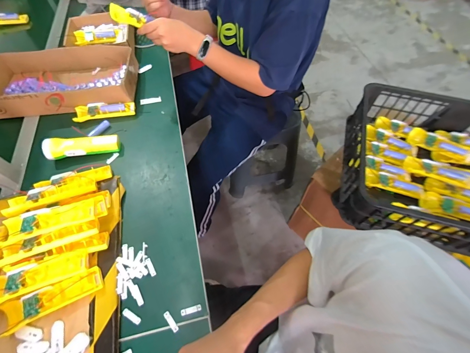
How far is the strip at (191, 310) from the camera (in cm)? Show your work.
Edge pixels: (180, 313), (201, 307)
Physical span ≈ 4.1 cm
Span in pixels = sqrt((201 - 180)^2 + (313 - 307)^2) = 22 px
Focal length ≈ 240 px
Depth = focal length * physical span / span in pixels = 240 * 4.1 / 22 = 44.7 cm
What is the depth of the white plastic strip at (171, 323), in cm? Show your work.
Edge pixels: (164, 312), (177, 332)
Physical span ≈ 4.2 cm
Span in pixels = sqrt((177 - 164)^2 + (332 - 312)^2) = 24 px
Depth = focal length * physical span / span in pixels = 240 * 4.2 / 24 = 42.0 cm
